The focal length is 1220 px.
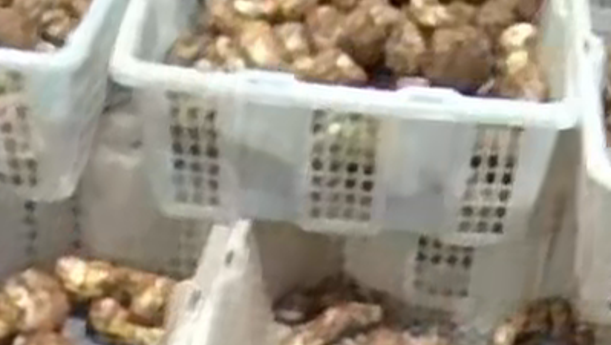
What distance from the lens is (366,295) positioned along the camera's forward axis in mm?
1144

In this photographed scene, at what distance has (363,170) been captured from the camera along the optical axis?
3.084 ft

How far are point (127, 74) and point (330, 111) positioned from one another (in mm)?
146

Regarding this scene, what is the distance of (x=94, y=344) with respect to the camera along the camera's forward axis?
111.5 cm

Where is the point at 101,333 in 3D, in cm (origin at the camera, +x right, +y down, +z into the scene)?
(-17.4, 13.8, 108.4)

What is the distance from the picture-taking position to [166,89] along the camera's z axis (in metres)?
0.882

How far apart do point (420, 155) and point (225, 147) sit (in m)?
0.149

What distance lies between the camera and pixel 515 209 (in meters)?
0.954

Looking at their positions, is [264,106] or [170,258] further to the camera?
[170,258]

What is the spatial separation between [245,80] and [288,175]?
0.112 metres

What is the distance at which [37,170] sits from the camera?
987 mm

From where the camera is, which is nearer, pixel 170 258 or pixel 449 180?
pixel 449 180

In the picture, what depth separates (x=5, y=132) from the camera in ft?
3.131

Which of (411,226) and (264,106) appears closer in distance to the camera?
(264,106)

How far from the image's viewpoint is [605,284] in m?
0.891

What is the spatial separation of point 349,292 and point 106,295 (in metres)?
0.219

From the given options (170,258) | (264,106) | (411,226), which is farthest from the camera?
(170,258)

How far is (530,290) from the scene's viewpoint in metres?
1.143

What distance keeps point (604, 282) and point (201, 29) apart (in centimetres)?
41.2

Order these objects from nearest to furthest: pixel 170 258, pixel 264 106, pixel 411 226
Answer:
pixel 264 106 → pixel 411 226 → pixel 170 258

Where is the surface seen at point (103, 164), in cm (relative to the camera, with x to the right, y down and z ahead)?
(-17.3, -0.7, 107.5)

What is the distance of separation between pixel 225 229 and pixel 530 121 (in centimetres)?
26.2

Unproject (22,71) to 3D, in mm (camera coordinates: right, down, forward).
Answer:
(-204, -74, 901)
